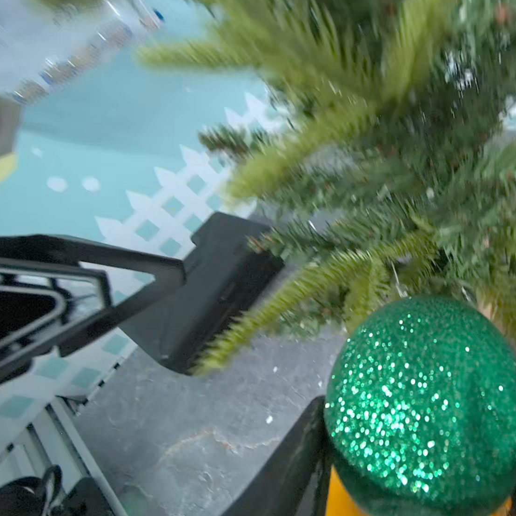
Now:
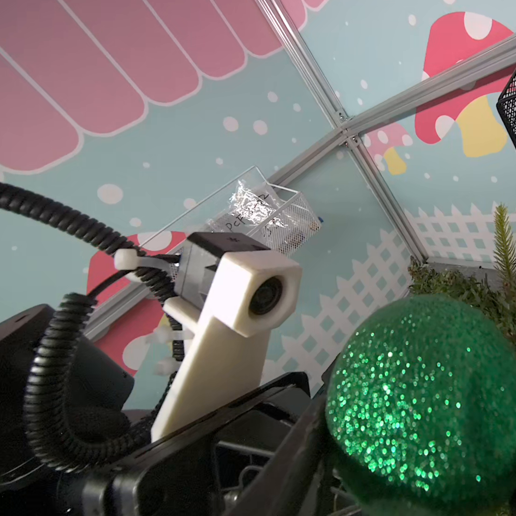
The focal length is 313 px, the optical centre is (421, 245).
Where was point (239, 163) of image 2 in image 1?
out of view
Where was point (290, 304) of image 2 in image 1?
moved
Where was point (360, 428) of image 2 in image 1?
moved
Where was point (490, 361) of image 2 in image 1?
on the gripper
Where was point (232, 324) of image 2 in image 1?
out of view
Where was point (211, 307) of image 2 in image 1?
out of view
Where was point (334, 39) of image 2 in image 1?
out of view
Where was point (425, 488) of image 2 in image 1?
moved
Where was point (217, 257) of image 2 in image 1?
moved
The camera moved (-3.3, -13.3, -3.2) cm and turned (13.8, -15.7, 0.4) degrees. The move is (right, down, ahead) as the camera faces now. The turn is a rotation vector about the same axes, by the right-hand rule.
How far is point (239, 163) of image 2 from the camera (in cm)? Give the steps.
Same point in image 1: out of view, so can't triangulate
Depth ~ 66.6 cm
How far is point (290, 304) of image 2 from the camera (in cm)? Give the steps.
Same point in image 1: it moved, so can't triangulate
Depth ~ 15.4 cm
